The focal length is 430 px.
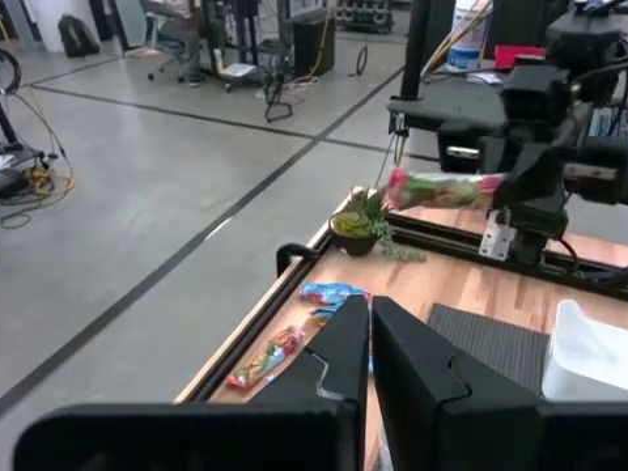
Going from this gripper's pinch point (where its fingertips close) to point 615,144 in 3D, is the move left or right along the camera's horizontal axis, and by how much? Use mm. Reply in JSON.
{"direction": "right", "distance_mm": 250}

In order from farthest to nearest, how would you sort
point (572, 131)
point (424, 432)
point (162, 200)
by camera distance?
point (162, 200) → point (572, 131) → point (424, 432)

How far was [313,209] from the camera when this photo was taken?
252.4cm

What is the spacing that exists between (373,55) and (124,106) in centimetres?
295.2

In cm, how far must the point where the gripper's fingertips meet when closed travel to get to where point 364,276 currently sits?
68.3

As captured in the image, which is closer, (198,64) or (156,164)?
(156,164)

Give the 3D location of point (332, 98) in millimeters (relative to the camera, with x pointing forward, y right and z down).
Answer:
(4061, 185, -1308)

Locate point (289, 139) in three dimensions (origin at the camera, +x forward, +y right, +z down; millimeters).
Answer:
(3332, -186, -751)

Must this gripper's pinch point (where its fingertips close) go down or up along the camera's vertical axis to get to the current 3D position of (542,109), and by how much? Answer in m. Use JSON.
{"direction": "up", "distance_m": 0.140}

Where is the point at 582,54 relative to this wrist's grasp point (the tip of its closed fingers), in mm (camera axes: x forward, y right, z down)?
(293, 249, -197)

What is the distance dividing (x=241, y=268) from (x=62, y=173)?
5.836 feet

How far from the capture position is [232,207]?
101.32 inches

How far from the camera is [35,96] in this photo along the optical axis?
4.38 m

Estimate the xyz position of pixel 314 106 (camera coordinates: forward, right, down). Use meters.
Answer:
(3.910, 0.009, -1.185)

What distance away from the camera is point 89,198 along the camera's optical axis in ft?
9.01

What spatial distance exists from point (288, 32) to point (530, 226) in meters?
4.08

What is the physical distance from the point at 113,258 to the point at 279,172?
1196 millimetres

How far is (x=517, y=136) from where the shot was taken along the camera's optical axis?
416 millimetres

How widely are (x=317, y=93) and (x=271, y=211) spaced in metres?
2.09

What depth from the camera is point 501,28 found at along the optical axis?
4.096 ft

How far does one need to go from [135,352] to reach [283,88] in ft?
10.82

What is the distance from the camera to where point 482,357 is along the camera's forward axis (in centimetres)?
62.4

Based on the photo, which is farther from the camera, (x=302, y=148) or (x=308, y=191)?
(x=302, y=148)

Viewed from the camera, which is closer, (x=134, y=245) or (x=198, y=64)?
(x=134, y=245)

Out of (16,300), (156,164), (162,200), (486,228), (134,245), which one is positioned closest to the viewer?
(486,228)

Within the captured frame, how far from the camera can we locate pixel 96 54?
555.2 cm

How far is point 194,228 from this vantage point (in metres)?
2.42
